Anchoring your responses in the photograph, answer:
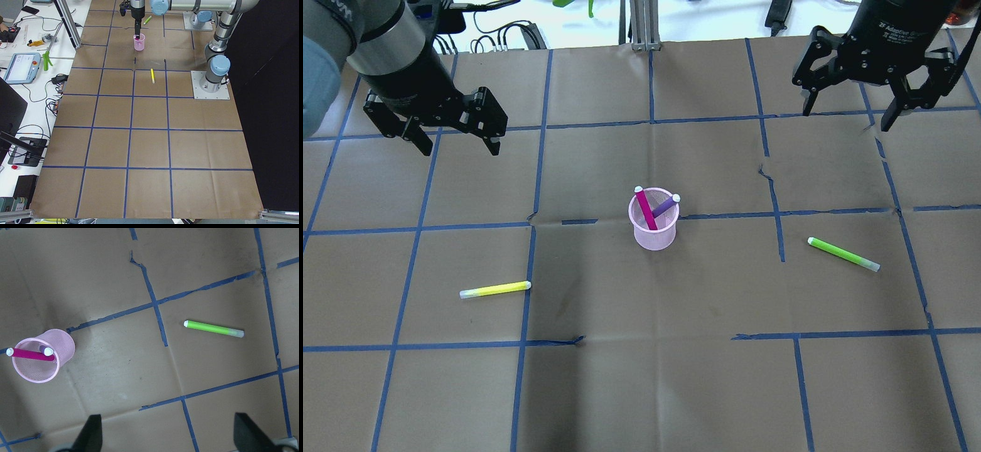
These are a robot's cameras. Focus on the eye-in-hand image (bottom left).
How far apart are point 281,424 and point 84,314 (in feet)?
1.820

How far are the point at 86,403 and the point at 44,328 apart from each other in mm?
209

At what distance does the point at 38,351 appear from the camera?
1.529 ft

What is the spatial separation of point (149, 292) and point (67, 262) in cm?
18.2

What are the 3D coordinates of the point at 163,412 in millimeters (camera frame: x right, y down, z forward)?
(28, 186, 541)

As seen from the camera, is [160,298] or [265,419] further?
[265,419]

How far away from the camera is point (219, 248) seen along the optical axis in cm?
44.1

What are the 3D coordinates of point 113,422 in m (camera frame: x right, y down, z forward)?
(-0.099, 0.214, 0.551)

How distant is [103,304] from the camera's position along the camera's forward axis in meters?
0.474

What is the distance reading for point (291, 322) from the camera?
47.9 cm

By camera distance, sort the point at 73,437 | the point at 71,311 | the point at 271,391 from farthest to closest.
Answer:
the point at 73,437
the point at 271,391
the point at 71,311

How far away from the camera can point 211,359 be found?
0.504 metres

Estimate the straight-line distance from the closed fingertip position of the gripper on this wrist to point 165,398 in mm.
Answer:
381

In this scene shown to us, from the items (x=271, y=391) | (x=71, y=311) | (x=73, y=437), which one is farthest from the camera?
(x=73, y=437)

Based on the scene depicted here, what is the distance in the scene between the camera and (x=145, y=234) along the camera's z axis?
43.7 centimetres

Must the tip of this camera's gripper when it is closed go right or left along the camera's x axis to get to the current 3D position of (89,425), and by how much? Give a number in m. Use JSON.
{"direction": "left", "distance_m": 0.048}

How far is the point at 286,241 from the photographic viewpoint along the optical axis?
43.6 cm

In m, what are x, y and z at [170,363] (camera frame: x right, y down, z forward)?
(0.043, 0.059, 0.507)

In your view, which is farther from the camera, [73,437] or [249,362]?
[73,437]

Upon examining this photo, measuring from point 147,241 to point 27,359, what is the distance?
0.343 meters

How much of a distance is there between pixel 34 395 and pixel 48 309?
0.732 feet

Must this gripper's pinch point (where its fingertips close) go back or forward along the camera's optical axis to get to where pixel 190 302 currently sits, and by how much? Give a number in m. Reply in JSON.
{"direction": "forward", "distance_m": 0.311}

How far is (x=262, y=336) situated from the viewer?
1.600 feet

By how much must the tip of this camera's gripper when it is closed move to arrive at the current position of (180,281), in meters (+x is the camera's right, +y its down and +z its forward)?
(0.049, -0.181, 0.300)

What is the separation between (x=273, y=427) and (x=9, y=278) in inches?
28.25

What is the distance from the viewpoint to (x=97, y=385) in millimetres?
524

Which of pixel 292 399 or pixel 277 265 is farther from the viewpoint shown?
pixel 292 399
